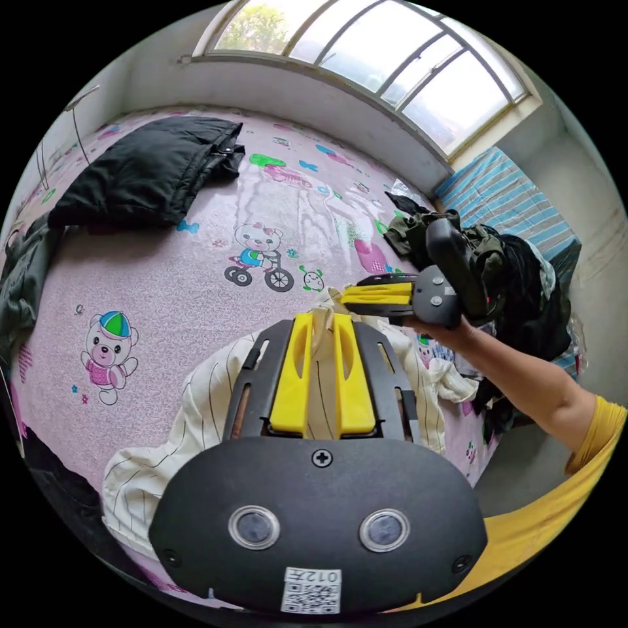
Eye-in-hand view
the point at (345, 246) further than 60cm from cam no
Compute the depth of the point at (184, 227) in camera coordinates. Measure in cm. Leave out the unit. 24.6
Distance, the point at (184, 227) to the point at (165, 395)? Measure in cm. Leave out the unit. 26.8
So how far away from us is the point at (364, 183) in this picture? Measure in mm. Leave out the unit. 654
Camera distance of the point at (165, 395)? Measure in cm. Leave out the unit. 16.2
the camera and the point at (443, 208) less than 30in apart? no
